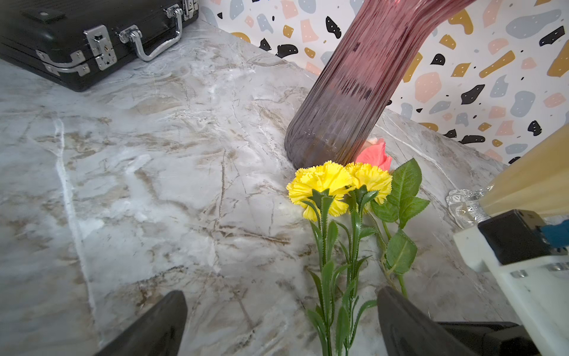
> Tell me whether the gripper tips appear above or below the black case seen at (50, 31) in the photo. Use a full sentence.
In the photo, the gripper tips are below the black case seen at (50, 31).
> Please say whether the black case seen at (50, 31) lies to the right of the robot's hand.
no
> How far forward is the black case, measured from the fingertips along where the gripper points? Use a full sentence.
Projected onto the approach axis, the distance from the fingertips to the black case comes to 18 cm.
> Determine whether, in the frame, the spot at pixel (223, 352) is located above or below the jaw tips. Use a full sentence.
The spot at pixel (223, 352) appears below the jaw tips in the frame.
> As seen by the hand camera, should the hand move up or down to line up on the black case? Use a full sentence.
To be aimed dead at the black case, I should move in my camera view up.
